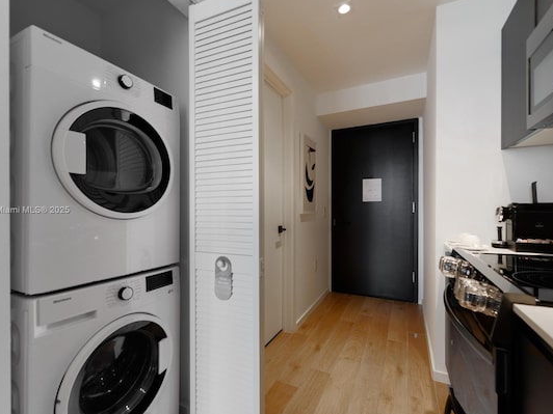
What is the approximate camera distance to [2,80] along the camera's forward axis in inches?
29.1

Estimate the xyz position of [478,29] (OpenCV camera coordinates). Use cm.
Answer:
(119, -105, 168)

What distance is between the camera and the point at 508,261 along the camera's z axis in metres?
1.10

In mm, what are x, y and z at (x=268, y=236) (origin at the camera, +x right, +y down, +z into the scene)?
(-63, 231, 2191)

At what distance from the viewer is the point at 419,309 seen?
2998mm

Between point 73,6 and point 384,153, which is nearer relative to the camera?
point 73,6

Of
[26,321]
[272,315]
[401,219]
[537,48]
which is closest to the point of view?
[26,321]

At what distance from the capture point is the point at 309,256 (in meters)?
2.89

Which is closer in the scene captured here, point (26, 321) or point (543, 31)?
point (26, 321)

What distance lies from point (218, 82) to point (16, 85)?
671 millimetres

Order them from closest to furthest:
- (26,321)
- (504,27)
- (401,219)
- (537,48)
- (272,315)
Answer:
1. (26,321)
2. (537,48)
3. (504,27)
4. (272,315)
5. (401,219)

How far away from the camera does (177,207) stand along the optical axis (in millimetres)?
1327

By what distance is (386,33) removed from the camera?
208 centimetres

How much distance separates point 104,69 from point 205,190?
1.91 ft

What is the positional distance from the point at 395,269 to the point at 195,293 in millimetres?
2713

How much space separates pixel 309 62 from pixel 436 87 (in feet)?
3.70

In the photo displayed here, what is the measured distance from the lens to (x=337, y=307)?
3043 mm

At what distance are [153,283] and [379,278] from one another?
2858 mm

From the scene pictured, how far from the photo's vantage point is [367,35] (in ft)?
6.91

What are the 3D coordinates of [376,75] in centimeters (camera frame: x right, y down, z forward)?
(96, -127, 271)

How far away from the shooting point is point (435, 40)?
187 cm

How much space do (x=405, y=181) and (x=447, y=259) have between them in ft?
7.31
